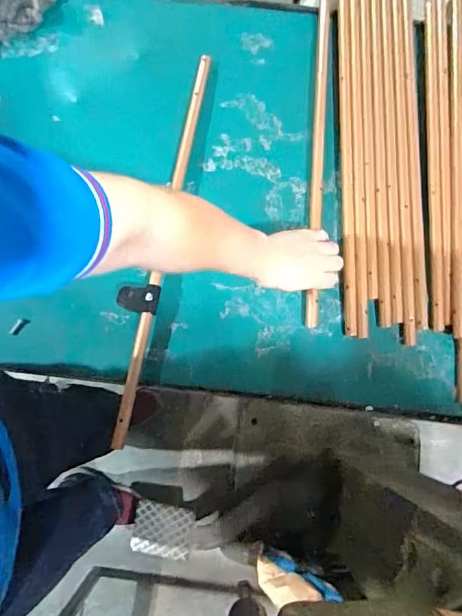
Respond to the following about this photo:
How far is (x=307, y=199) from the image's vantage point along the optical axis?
2.248ft

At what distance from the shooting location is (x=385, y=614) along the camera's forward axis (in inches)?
18.78

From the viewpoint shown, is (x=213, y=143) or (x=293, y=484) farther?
(x=293, y=484)

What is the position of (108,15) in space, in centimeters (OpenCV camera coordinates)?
(-19.9, -47.5, 72.3)

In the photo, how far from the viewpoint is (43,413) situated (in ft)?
3.265

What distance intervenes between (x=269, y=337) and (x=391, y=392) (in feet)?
0.621

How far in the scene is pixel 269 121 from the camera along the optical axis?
27.78 inches

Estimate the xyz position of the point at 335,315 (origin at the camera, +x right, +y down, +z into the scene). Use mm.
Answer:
(153, 11, 651)

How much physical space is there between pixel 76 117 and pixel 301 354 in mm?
500

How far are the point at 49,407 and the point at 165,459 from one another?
0.478 meters

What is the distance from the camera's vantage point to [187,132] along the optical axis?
2.267 feet

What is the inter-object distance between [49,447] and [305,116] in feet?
2.791

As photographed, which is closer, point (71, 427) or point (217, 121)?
point (217, 121)

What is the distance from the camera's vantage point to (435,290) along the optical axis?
64.5cm

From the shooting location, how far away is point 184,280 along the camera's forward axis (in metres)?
0.642

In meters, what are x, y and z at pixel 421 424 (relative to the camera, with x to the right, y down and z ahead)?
(0.645, 0.395, 1.503)

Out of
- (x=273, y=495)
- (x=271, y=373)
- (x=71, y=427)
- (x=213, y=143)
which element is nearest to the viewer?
(x=271, y=373)

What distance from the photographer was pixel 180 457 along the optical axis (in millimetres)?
1367

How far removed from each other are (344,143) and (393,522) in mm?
902

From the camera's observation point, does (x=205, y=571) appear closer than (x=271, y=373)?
No

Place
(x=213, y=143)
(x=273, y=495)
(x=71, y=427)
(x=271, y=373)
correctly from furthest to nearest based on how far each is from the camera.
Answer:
(x=273, y=495) → (x=71, y=427) → (x=213, y=143) → (x=271, y=373)

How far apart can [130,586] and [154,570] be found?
96 mm

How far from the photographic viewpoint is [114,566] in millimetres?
1319
